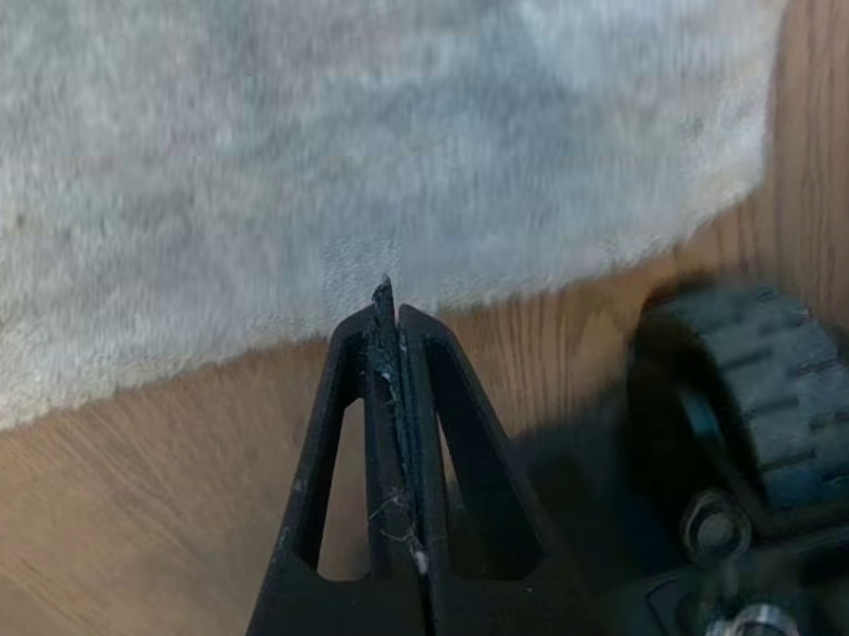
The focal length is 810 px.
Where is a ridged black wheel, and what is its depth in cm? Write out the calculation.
Location: (732, 340)
Edge pixels: (727, 449), (811, 317)
Span in the image = sqrt((811 - 727)^2 + (449 - 317)^2) = 156 px
Real span: about 7.1 cm
Depth = focal length * real span / span in the image = 810 * 7.1 / 156 = 36.9 cm
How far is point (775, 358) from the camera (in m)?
0.362
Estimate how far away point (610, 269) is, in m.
0.400
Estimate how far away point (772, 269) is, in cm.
45.2
